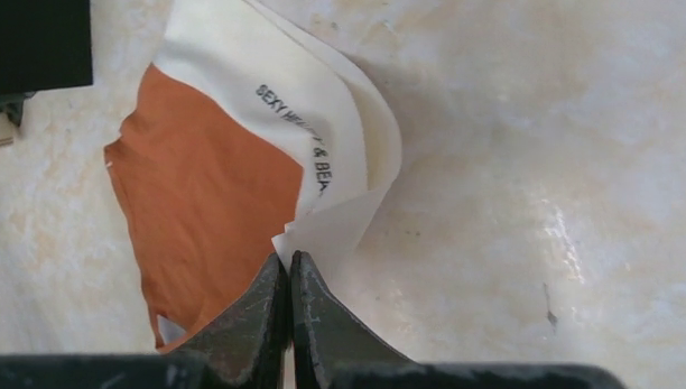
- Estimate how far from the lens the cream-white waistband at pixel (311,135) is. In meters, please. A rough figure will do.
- 0.26 meters
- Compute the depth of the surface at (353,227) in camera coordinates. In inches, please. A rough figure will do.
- 7 inches
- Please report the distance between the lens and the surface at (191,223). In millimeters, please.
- 351 millimeters
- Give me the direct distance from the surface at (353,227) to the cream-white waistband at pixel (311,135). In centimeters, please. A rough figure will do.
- 10 centimeters
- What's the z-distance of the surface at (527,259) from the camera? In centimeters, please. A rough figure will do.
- 24 centimeters
